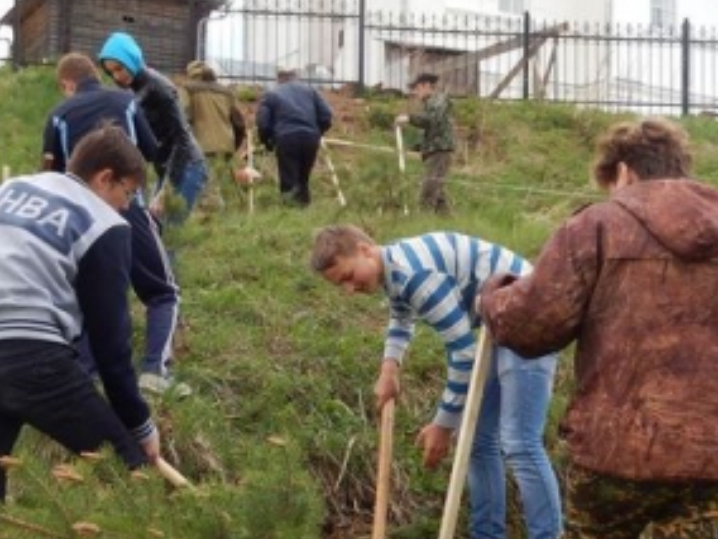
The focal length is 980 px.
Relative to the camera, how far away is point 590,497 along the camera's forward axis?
8.71ft

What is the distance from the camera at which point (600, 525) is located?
2.69 metres

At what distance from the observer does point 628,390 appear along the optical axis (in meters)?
2.51

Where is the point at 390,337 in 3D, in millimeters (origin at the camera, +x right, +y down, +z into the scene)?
(116, 267, 3827)

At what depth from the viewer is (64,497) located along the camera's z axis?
7.13 ft

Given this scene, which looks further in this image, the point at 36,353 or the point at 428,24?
the point at 428,24

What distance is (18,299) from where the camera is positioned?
2.57 m

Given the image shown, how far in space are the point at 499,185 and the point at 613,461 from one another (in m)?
8.37

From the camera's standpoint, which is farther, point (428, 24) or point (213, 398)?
point (428, 24)

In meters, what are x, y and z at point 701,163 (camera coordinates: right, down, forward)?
(4.18, -1.29, 12.85)

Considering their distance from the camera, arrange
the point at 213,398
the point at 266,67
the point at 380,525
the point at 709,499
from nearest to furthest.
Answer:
the point at 709,499 < the point at 380,525 < the point at 213,398 < the point at 266,67

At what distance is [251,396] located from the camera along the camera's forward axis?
4.81 metres

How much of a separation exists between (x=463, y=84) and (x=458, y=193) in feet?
24.6

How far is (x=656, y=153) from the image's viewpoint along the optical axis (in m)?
2.81

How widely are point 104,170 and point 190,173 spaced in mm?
3329

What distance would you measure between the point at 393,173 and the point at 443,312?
6.21 metres

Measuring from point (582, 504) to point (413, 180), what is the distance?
7.22m

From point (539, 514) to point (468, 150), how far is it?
9244 mm

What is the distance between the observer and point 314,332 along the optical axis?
5510 millimetres

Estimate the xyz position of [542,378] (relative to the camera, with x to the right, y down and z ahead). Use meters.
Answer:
(0.65, 0.40, 3.65)

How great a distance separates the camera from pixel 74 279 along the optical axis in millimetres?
2726

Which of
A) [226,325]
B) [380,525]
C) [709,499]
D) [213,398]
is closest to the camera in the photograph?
[709,499]

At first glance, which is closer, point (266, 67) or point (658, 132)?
point (658, 132)
